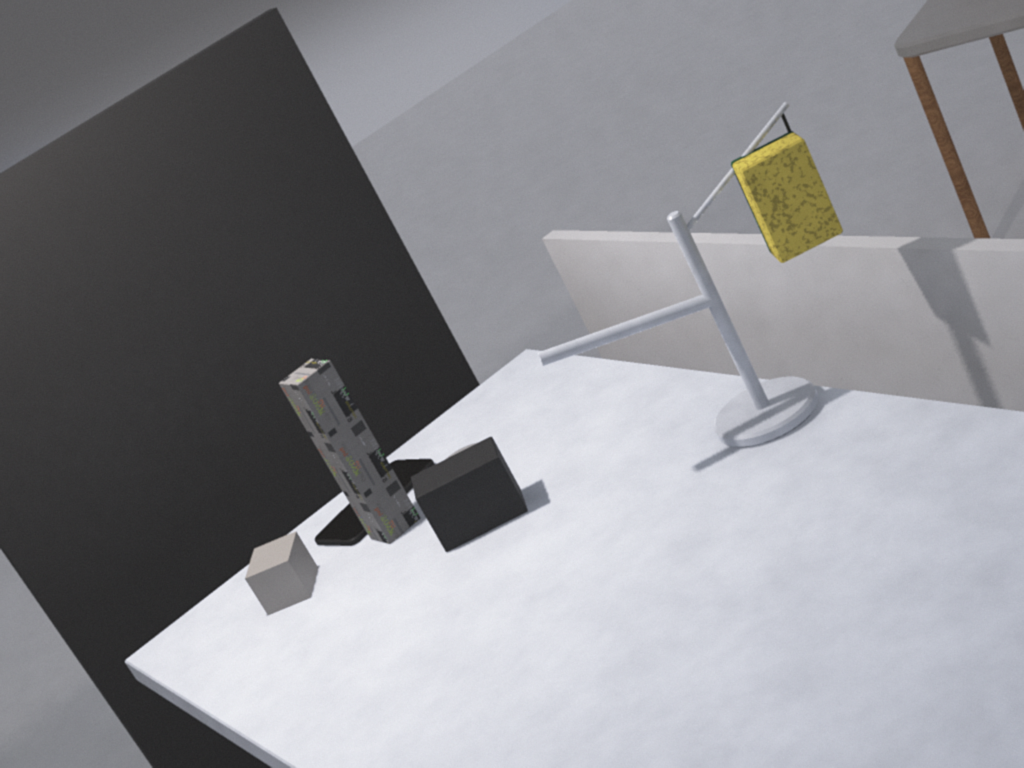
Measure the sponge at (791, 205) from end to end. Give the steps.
Physical size ≈ 10.6 cm
Opposite edges: (764, 144), (810, 248)
Apparent size = √((810 − 764)² + (248 − 144)²) = 114 px
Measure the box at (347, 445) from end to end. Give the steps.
Physical size ≈ 21.1 cm
Opposite edges: (301, 366), (400, 534)
Apparent size = √((400 − 301)² + (534 − 366)²) = 195 px
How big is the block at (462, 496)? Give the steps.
Physical size ≈ 9.7 cm
Opposite edges: (425, 516), (511, 472)
Apparent size = √((511 − 425)² + (516 − 472)²) = 97 px
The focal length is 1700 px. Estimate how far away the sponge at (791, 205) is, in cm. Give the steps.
Depth = focal length × physical size / apparent size = 1700 × 10.6 / 114 = 158.1 cm
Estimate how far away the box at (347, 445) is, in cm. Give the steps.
Depth = focal length × physical size / apparent size = 1700 × 21.1 / 195 = 183.9 cm
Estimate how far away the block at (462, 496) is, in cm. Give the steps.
Depth = focal length × physical size / apparent size = 1700 × 9.7 / 97 = 170.0 cm
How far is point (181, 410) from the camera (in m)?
2.079
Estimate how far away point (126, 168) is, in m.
2.015
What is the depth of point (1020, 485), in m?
1.367
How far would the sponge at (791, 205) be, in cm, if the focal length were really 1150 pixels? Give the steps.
Depth = focal length × physical size / apparent size = 1150 × 10.6 / 114 = 106.9 cm
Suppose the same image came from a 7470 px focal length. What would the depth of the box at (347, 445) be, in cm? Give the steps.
Depth = focal length × physical size / apparent size = 7470 × 21.1 / 195 = 808.3 cm
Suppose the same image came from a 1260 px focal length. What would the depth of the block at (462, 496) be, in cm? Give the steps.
Depth = focal length × physical size / apparent size = 1260 × 9.7 / 97 = 126.0 cm
